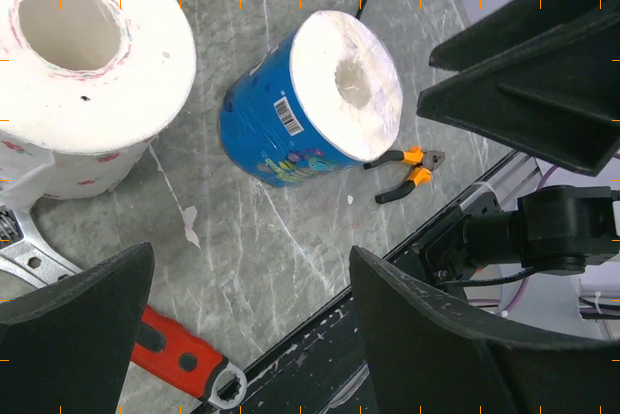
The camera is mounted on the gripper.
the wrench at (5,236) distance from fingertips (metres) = 0.160
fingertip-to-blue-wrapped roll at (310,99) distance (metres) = 0.130
